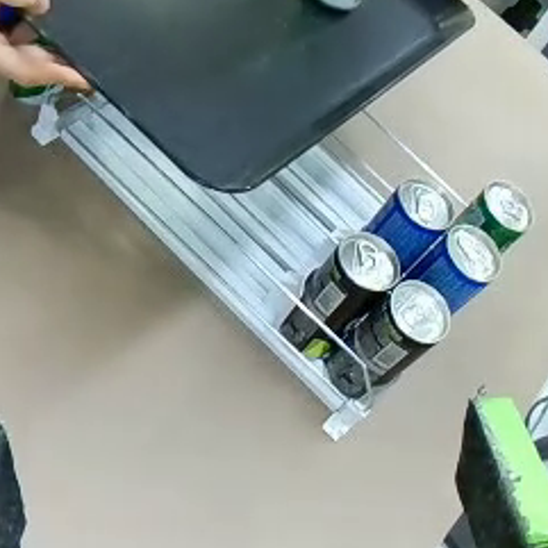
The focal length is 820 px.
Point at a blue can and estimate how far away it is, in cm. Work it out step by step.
Position in the image: (417, 212)
Edge pixels: (388, 197), (435, 244)
Apparent size = √((435 - 388)² + (244 - 197)²) = 66 px
Physical size ≈ 5.2 cm
Depth = focal length · physical size / apparent size = 820 · 5.2 / 66 = 64.6 cm
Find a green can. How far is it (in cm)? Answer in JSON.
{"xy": [503, 210], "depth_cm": 65.6}
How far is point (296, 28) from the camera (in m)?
0.650
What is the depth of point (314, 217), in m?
0.774
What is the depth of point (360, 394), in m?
0.650
